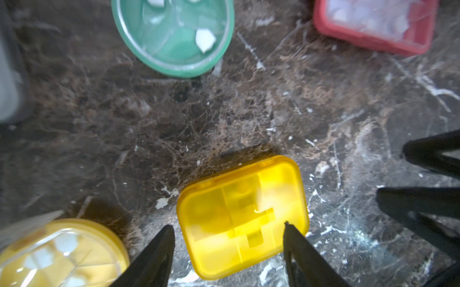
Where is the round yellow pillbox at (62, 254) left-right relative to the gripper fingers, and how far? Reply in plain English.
About 4.5 in left.

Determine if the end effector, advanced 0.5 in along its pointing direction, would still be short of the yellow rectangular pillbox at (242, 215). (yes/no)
yes

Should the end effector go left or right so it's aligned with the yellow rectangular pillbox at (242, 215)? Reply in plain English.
The answer is right.

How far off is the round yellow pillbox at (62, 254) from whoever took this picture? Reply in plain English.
The round yellow pillbox at (62, 254) sits about 4.4 in away.

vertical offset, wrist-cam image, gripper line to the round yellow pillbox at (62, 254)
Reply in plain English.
1.0 in down relative to the gripper axis.

